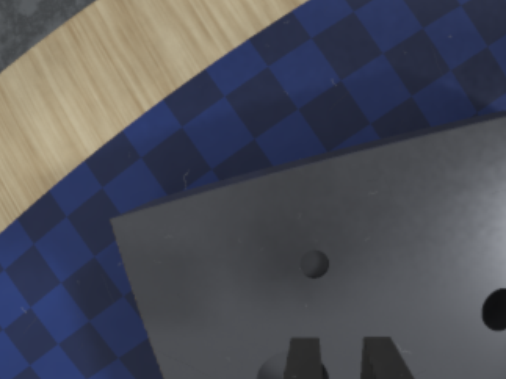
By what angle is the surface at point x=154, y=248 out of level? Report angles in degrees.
0°
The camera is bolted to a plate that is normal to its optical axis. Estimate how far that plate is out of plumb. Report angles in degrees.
85°
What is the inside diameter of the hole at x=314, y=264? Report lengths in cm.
0.9 cm
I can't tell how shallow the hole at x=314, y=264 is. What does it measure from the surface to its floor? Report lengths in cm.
0.3 cm
